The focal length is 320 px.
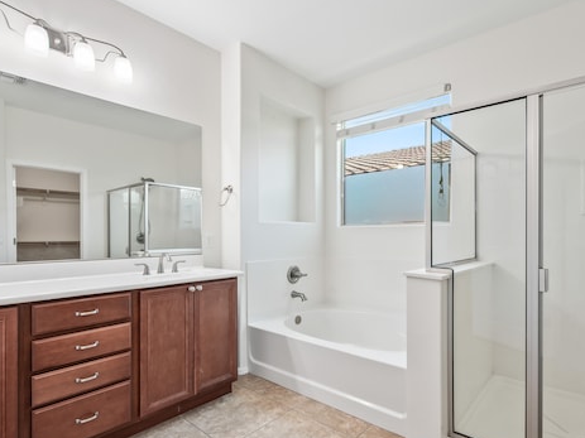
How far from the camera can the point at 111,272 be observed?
228 centimetres

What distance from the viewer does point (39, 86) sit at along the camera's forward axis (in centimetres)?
208

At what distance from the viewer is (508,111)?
66.1 inches

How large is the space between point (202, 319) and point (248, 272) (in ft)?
2.14

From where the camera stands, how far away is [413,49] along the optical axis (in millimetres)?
2667

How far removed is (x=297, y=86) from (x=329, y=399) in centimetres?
275

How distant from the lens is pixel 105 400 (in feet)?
5.56

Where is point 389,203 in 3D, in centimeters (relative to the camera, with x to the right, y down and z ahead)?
(96, -14, 302)

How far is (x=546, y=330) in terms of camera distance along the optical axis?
142cm

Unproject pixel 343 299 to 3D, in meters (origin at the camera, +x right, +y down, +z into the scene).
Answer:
(0.54, 0.84, 3.20)

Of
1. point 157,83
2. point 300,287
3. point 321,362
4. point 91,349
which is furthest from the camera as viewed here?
point 300,287

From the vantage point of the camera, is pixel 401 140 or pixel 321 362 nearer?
pixel 321 362

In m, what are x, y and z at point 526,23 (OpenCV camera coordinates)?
(1.68, -1.39, 2.19)

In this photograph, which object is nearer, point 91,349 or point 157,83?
point 91,349

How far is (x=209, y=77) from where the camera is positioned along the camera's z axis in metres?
2.87

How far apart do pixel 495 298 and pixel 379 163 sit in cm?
170

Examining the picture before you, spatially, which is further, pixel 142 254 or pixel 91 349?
pixel 142 254

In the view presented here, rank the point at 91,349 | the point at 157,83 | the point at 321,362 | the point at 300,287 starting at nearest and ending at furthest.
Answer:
the point at 91,349, the point at 321,362, the point at 157,83, the point at 300,287

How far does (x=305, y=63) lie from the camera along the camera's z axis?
9.90 ft

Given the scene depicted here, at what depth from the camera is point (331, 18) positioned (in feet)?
7.81

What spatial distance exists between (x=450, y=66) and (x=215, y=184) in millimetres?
2180

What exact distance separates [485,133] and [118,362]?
2566 mm

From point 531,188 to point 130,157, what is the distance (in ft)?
8.18
